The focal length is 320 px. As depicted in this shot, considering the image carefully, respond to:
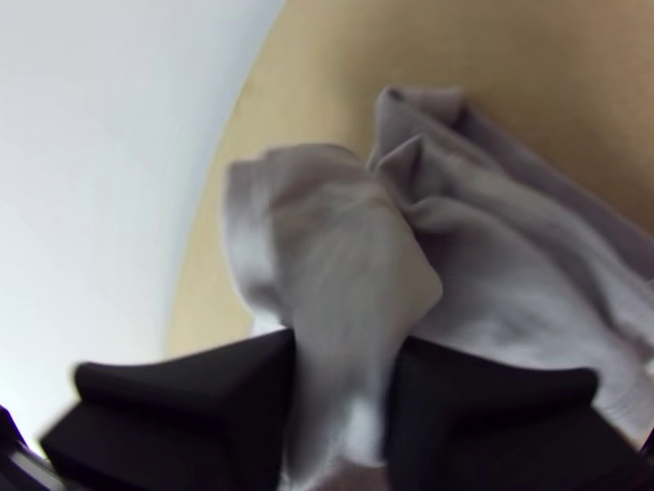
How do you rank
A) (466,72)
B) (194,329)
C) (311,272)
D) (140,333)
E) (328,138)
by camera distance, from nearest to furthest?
(311,272) < (466,72) < (328,138) < (194,329) < (140,333)

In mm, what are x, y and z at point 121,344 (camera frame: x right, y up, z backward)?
(-343, -162, -422)

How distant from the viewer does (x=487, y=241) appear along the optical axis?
0.11 meters

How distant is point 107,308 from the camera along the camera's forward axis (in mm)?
366

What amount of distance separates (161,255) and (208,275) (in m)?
0.11

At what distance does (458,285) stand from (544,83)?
0.345 ft

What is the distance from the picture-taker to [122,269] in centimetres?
35.1

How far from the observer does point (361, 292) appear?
0.08 m

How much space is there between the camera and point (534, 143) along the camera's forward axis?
114 mm

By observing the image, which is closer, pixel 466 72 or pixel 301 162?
pixel 301 162

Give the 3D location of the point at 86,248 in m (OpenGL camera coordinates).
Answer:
(-0.290, -0.003, -0.297)

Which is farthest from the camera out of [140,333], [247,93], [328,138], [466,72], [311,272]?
[140,333]

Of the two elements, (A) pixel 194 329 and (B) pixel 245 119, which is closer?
(B) pixel 245 119

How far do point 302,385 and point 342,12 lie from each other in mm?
236

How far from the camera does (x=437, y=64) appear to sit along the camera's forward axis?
143 millimetres

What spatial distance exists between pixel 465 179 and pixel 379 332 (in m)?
0.07

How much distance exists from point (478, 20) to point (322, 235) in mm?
148

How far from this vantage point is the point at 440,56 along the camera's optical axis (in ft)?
0.46

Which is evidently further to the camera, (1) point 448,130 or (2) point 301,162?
(1) point 448,130

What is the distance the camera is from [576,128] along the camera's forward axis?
0.325 ft

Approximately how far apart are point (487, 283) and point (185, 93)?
315 mm

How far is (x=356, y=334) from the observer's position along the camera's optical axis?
0.265 feet

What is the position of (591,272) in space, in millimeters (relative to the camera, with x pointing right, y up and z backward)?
(99, -10, -87)
